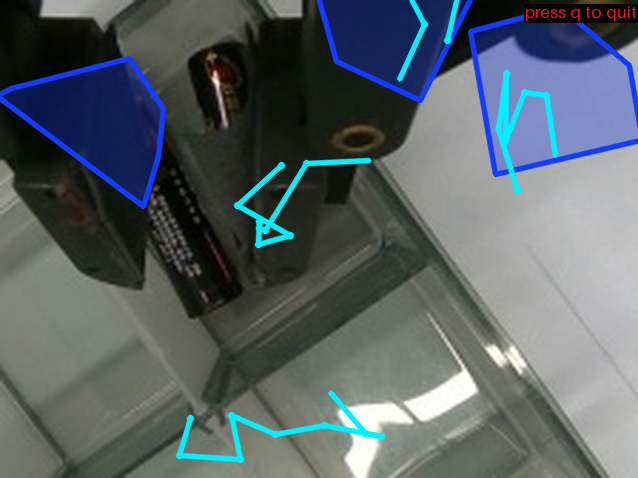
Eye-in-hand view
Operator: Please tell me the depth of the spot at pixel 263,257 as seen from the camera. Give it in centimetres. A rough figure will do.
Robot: around 11 cm
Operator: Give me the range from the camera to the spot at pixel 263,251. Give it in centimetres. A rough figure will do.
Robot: around 11 cm
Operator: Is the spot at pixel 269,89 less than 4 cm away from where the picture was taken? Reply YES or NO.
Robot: NO
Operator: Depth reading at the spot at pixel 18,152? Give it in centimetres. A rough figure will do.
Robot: around 7 cm
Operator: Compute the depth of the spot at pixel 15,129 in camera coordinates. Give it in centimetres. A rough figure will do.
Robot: around 7 cm
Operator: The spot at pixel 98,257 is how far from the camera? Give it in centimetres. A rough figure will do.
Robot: around 10 cm
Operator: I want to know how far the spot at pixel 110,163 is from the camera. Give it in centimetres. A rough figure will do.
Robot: around 8 cm
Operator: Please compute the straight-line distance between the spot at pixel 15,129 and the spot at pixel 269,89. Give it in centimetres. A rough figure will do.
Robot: around 3 cm
